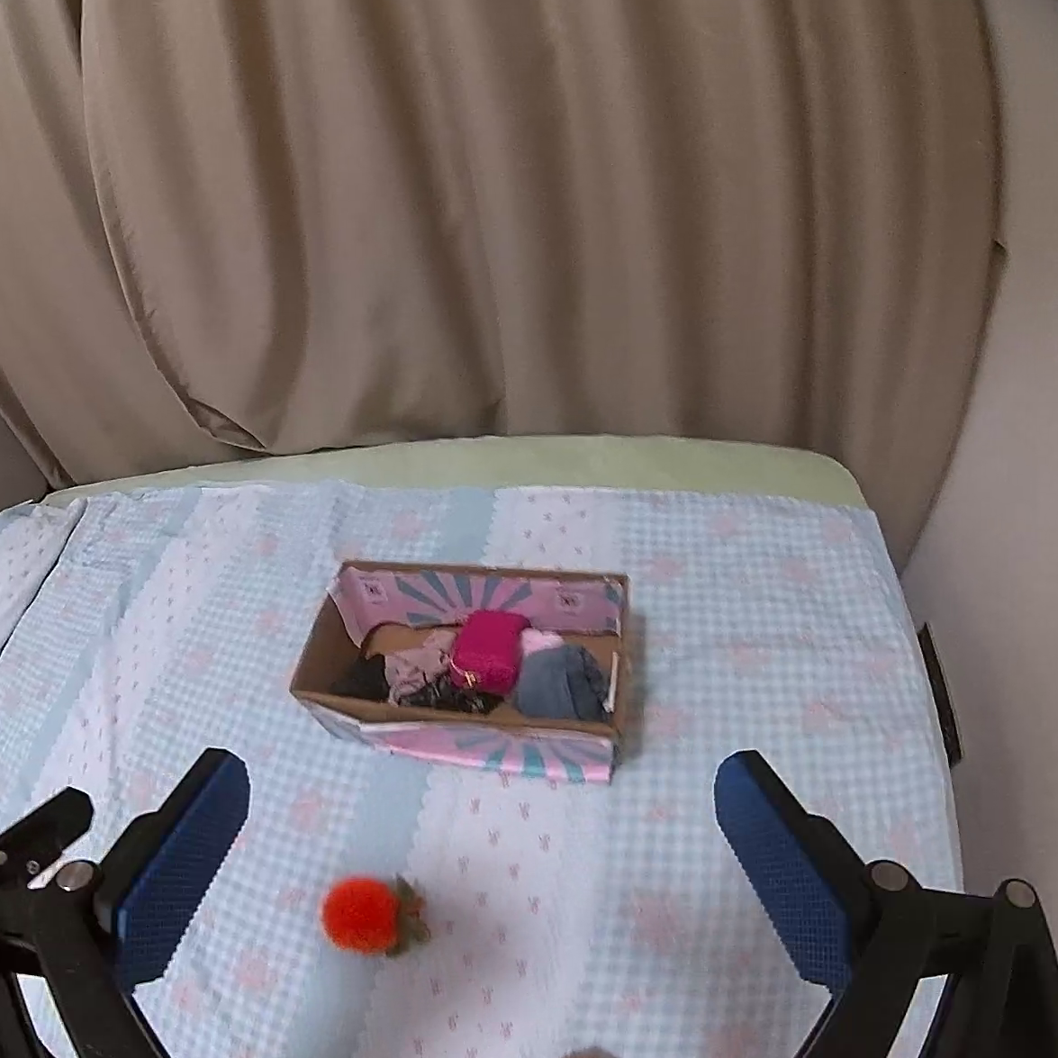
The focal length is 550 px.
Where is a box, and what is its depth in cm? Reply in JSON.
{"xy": [379, 608], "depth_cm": 64.8}
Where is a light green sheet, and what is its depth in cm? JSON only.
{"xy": [494, 462], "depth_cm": 85.3}
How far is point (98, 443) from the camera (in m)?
1.081
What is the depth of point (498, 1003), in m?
0.385
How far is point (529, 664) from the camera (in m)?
0.524
